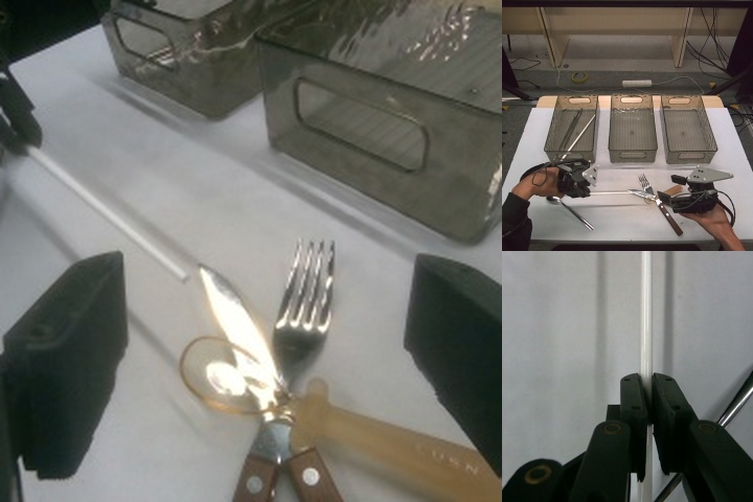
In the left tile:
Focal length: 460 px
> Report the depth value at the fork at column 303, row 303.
around 0.223 m
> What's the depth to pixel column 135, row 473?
around 0.180 m
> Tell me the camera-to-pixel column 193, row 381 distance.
around 0.204 m
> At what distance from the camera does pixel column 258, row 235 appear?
around 0.262 m
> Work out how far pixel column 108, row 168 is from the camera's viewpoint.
around 0.324 m
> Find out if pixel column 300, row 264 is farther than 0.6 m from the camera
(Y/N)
N
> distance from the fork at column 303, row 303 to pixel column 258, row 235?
around 0.056 m
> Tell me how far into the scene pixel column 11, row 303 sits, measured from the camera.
around 0.248 m
